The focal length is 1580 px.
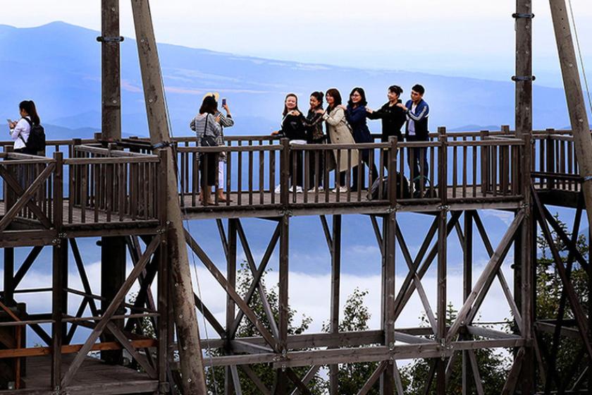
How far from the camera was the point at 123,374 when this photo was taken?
26.6m

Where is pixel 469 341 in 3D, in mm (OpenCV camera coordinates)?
(3453, 2851, 31422)

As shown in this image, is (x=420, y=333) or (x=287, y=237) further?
(x=420, y=333)

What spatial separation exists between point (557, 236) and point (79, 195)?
81.2 feet

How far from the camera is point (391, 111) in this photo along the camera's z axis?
2980cm

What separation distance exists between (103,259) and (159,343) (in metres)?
3.23

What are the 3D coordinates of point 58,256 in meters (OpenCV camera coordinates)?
(-3.71, 0.92, 24.72)

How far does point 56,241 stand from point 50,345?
1.90 meters

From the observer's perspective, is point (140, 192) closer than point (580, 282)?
Yes

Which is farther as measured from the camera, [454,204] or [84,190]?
[454,204]

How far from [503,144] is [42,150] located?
886 cm

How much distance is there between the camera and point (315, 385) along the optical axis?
1933 inches

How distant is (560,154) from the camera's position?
104ft

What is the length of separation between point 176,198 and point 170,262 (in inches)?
76.4

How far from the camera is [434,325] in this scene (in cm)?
3009

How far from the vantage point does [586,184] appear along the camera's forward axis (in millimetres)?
28844

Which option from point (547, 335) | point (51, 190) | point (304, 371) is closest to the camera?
point (51, 190)

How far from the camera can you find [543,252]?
49750 millimetres

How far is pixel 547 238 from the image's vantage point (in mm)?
30531

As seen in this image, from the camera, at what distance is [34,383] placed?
25.5 meters

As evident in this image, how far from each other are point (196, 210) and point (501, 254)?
680 cm

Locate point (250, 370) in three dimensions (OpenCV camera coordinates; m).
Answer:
(-0.89, 3.37, 30.83)

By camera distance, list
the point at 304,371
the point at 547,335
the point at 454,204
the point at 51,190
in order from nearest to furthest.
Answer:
the point at 51,190 → the point at 454,204 → the point at 547,335 → the point at 304,371
